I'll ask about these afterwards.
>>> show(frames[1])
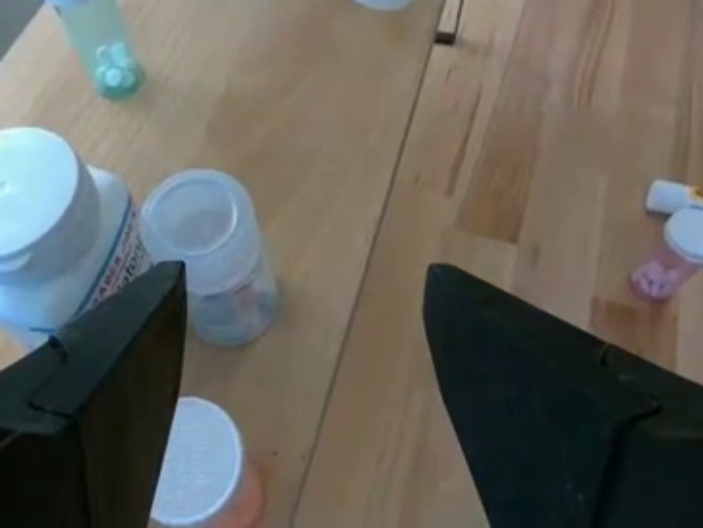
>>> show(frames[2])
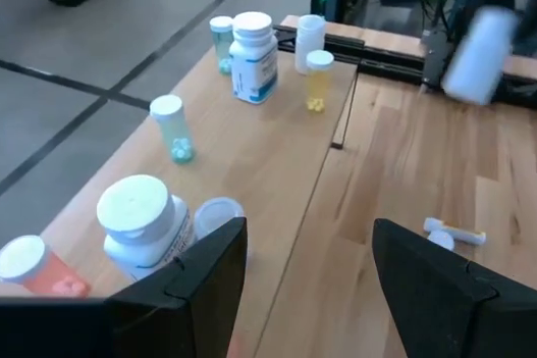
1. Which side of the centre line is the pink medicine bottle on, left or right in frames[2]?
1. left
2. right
1. left
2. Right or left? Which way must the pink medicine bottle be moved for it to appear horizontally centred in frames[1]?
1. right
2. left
2. left
